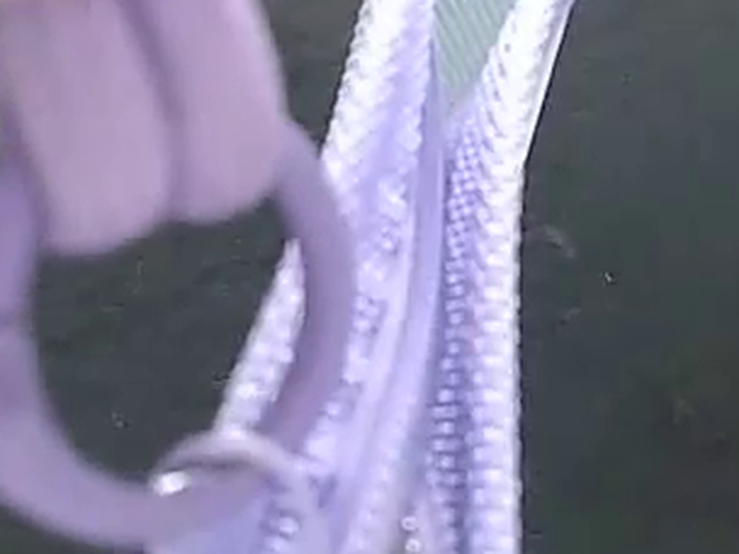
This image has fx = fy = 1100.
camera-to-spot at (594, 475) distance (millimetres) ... 322
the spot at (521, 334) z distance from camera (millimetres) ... 357
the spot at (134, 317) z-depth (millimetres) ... 355
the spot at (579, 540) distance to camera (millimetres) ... 307
